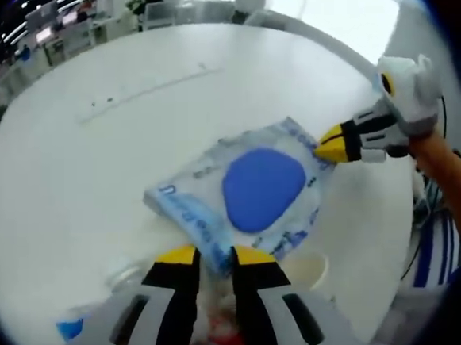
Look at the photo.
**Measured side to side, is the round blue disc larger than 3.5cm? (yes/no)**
yes

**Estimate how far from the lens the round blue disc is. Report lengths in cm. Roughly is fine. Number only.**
17

